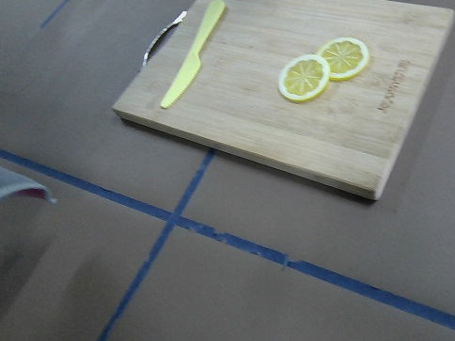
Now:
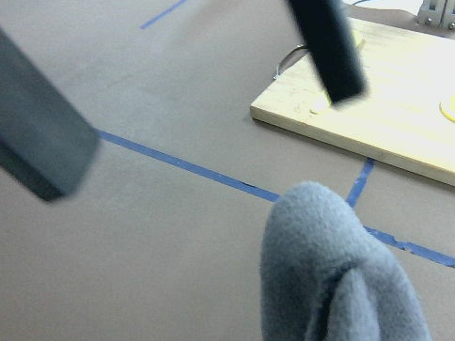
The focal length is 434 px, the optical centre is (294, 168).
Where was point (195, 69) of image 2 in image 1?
[79, 68]
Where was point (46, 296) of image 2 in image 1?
out of view
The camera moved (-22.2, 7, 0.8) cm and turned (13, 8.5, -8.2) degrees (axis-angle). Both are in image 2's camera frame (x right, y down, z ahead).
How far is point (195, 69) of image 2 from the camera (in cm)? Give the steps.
Match in image 1: (79, 68)
Lens distortion: small
Corrected for the turn = (79, 68) rotated by (-13, -8.5, 8.2) degrees = (12, 128)
Shift in x = 12 - 195 = -183 px
Pixels from centre = 12 - 294 = -282 px
Depth = (focal length * move right - pixels from centre * move ahead) / shift = (434 * (-22.2) - (-282) * 0.8) / (-183) = (-9634.8 - (-225.6)) / (-183) = -9409.2 / (-183) = 51.4 cm
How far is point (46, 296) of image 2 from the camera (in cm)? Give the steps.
Match in image 1: out of view, so can't triangulate
Depth by eye ~ 32.3 cm
